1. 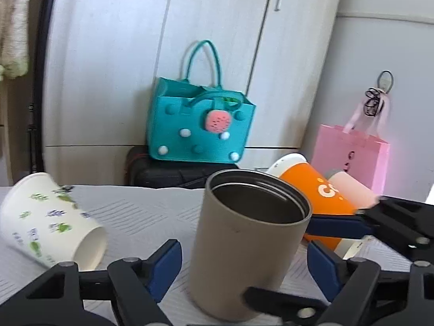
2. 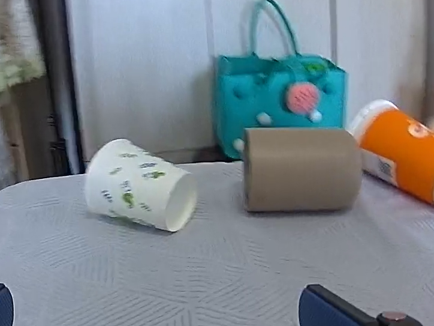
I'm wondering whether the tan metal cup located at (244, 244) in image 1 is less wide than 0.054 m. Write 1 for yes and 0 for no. 0
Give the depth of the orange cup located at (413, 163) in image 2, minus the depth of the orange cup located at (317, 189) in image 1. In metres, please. 0.052
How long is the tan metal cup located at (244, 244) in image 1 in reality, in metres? 0.119
